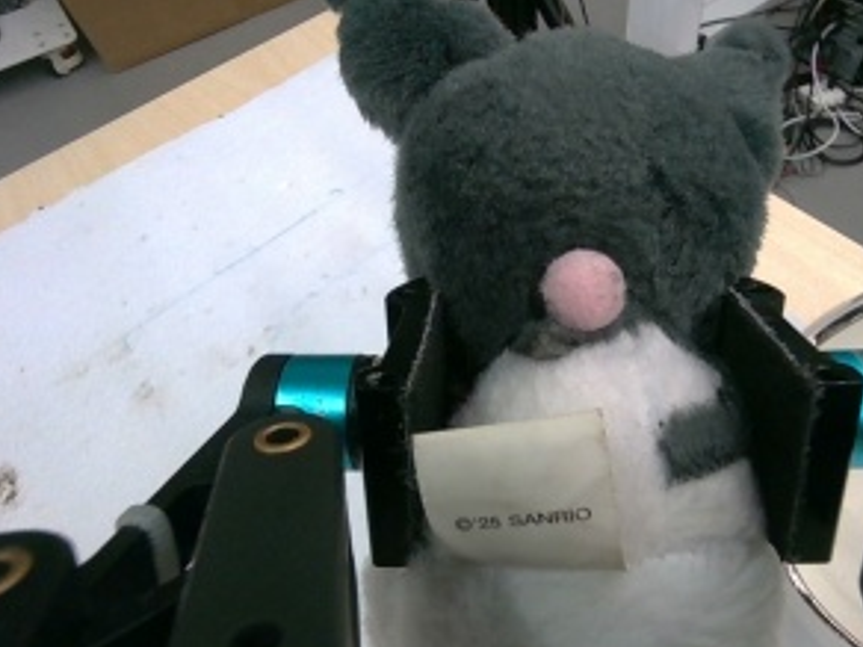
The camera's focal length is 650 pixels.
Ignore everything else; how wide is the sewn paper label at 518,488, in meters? The width of the sewn paper label at 518,488 is 0.020 meters.
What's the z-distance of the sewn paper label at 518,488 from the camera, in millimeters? The z-distance from the camera to the sewn paper label at 518,488 is 69 millimeters.
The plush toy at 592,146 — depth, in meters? The camera is separated from the plush toy at 592,146 by 0.079 meters.
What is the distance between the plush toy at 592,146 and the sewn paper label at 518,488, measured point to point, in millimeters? In the real scene, the plush toy at 592,146 and the sewn paper label at 518,488 are separated by 42 millimeters, point to point.
